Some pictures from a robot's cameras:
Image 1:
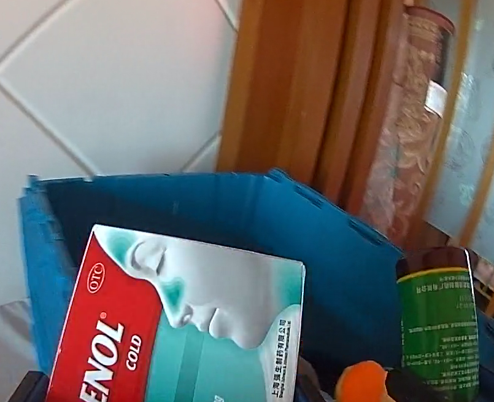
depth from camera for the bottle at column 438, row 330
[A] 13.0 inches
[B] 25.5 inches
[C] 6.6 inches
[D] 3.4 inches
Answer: C
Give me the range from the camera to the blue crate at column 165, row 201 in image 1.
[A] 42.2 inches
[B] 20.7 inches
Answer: B
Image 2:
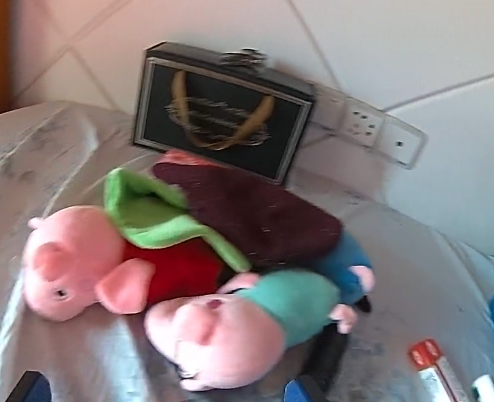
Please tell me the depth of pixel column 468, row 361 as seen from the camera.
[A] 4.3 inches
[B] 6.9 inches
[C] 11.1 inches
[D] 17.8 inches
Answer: D
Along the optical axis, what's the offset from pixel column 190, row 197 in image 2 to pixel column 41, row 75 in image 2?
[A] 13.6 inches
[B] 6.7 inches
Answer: A
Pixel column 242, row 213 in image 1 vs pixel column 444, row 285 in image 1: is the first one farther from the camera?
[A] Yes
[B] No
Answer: A
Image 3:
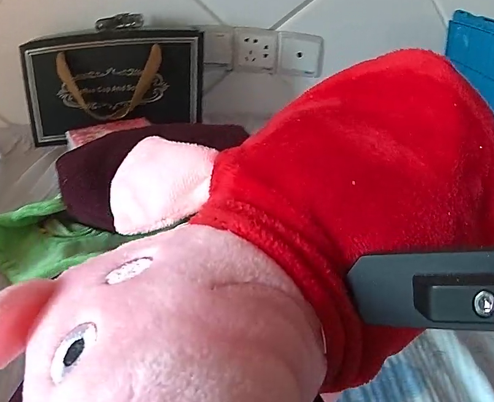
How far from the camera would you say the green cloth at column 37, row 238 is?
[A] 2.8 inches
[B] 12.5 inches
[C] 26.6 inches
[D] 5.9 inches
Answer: B
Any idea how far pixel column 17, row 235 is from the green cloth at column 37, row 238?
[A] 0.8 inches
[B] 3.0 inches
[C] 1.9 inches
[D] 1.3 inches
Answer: A
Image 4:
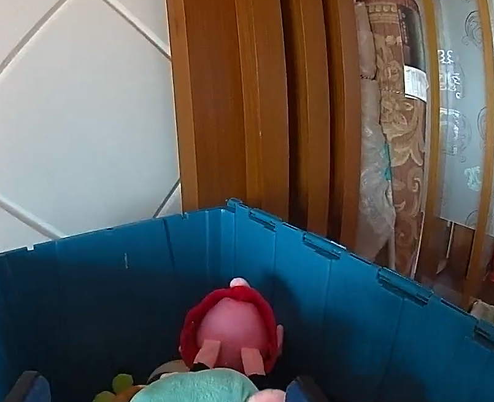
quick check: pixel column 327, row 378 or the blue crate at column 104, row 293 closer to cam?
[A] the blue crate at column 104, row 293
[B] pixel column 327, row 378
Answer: B
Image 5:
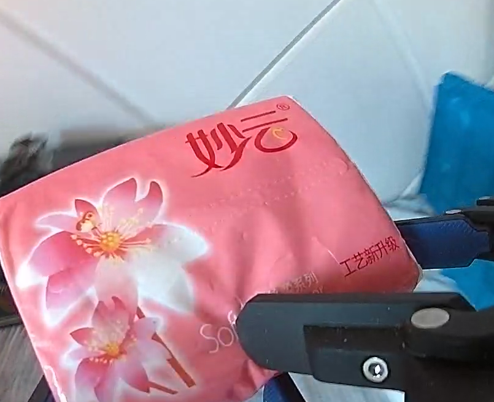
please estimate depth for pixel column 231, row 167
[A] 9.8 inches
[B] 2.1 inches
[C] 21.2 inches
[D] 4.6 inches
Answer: D
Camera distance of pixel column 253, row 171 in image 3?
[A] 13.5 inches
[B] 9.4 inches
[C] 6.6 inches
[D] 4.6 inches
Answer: D
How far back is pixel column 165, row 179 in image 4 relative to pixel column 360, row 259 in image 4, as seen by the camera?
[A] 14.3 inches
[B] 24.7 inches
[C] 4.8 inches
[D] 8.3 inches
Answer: A
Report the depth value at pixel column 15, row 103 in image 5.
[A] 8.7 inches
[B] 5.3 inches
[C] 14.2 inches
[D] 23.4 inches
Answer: C
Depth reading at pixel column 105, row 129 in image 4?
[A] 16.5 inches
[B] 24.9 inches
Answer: B
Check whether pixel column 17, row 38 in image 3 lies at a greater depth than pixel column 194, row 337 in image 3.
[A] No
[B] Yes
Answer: B
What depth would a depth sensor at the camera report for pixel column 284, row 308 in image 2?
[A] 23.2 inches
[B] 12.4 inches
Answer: B
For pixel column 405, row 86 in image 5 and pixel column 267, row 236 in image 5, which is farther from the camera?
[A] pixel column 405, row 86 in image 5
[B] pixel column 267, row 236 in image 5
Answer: A
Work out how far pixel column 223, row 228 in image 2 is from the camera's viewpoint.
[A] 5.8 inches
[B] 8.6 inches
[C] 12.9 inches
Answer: C
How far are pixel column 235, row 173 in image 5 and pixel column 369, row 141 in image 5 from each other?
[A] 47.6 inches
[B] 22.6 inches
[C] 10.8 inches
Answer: B
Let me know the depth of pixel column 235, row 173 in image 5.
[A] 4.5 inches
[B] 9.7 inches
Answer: A
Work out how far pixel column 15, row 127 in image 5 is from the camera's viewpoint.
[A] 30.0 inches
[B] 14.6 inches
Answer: B
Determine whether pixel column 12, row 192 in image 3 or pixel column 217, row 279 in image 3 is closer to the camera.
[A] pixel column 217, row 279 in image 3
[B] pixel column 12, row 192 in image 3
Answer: A
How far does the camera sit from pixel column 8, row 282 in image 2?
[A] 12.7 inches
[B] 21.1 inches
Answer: A
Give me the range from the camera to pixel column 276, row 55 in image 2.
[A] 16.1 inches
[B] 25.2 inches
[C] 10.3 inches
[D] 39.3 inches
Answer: B
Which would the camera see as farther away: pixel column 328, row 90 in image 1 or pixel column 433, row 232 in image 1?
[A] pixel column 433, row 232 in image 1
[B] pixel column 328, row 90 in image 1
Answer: A
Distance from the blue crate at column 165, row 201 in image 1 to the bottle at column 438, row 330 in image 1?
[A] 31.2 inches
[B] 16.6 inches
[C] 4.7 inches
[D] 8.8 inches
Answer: B
